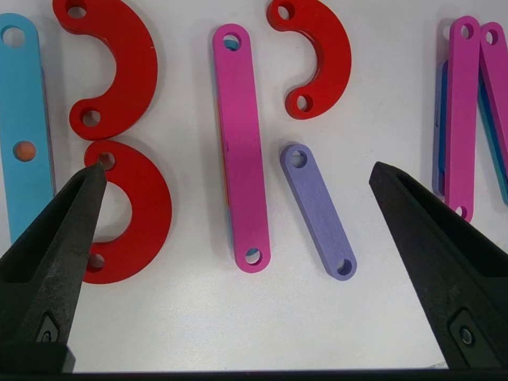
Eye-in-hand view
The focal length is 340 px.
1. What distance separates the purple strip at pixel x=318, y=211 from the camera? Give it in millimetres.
roughly 197 mm
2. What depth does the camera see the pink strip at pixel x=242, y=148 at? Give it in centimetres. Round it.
roughly 18 cm
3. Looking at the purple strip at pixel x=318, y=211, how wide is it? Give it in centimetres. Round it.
roughly 2 cm
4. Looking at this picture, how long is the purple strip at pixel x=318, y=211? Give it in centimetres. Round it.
roughly 9 cm
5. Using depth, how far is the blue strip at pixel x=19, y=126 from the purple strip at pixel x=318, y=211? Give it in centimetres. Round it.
roughly 16 cm
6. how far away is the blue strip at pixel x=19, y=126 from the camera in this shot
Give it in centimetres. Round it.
roughly 15 cm
